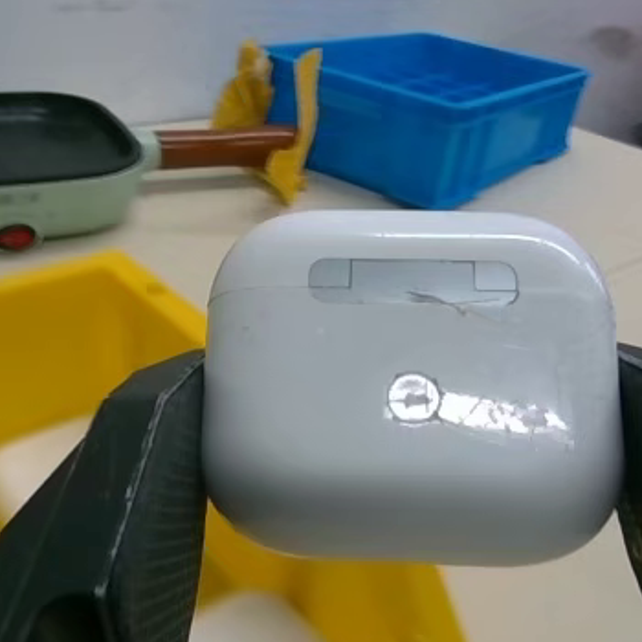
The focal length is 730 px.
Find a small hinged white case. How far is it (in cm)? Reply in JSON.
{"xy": [415, 393], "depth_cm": 8.7}
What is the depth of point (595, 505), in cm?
8.4
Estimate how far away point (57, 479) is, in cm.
6.9
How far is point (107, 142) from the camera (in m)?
0.568
